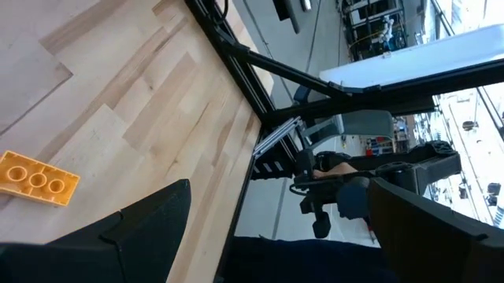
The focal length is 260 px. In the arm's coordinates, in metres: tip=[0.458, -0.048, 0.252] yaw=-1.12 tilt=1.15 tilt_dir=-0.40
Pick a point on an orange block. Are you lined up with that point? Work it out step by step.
Orange block: at (34, 181)
Going straight down, the gripper lands at: (25, 207)
Gap right in the image ≈ -0.005 m (measured in the arm's xy plane; from this camera angle, the point appears right of the landing spot)
Gap up in the image ≈ 0.022 m
Image right, in the arm's axes = (cos(yaw), sin(yaw)) = (cos(-1.12), sin(-1.12)) = (0.436, -0.900)
Image up, in the arm's axes = (-sin(yaw), cos(yaw)) = (0.900, 0.436)
Move = gap right × image right + gap up × image up = -0.005 × (0.436, -0.900) + 0.022 × (0.900, 0.436) = (0.018, 0.014) m
Goal = tip + move = (0.458, -0.048) + (0.018, 0.014) = (0.476, -0.034) m
Length of the move = √(0.018² + 0.014²) = 0.023 m
Lined up (within 0.02 m)? 0.023 ≥ 0.02, so no
